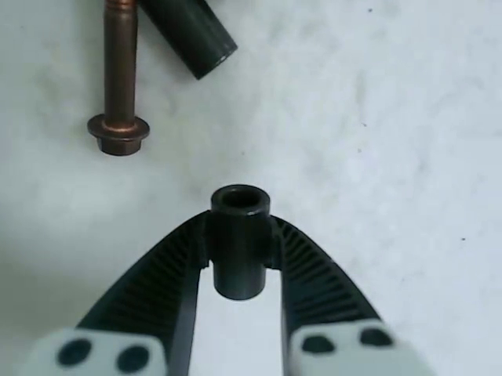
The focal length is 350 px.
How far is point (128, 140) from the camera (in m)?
0.125
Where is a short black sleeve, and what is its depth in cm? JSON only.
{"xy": [238, 262], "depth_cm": 12.2}
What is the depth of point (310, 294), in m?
0.093
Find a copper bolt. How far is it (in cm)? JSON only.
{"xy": [119, 78], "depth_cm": 11.9}
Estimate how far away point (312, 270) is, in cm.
10.3
